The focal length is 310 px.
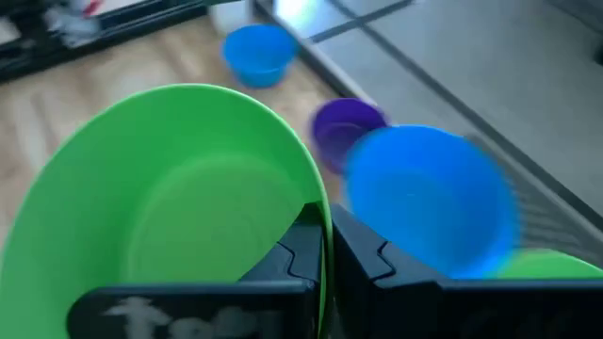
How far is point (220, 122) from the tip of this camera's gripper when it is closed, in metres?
0.061

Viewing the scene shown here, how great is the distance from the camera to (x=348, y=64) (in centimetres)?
179.7

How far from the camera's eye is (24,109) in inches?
18.63

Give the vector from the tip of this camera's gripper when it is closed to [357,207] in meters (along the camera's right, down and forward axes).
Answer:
(0.036, 0.013, 0.137)

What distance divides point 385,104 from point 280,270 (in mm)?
1705

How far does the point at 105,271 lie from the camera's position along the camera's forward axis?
13.0 centimetres

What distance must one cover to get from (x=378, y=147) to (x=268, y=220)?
0.455ft

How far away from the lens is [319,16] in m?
2.014

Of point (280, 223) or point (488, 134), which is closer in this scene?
point (280, 223)

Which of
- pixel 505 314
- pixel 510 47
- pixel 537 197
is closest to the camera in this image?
pixel 505 314

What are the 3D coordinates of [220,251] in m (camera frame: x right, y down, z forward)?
(-0.035, 0.037, 0.134)

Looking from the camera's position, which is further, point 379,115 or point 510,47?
point 510,47

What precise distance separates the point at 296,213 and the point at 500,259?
0.489 feet

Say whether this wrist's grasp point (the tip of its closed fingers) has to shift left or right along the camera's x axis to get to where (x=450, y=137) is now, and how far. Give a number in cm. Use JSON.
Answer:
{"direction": "right", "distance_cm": 10.8}

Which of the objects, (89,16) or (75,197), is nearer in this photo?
(75,197)

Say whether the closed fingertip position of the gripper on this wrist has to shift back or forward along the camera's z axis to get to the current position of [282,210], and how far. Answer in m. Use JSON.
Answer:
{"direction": "forward", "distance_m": 0.024}

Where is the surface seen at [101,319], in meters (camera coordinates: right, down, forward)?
(-0.022, 0.017, 0.034)

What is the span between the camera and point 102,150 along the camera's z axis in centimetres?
12.4

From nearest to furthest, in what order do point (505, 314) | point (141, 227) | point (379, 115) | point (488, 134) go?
1. point (505, 314)
2. point (141, 227)
3. point (379, 115)
4. point (488, 134)

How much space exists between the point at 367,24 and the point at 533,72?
1.054 m

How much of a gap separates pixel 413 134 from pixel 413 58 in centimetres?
183.0

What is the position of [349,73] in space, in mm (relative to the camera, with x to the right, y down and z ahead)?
(286, -541, 1763)

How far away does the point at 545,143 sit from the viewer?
1.593 meters

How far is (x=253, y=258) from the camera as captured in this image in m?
0.131

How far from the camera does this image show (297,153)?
109 millimetres

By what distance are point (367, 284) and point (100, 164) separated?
118 mm

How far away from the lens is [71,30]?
0.510 m
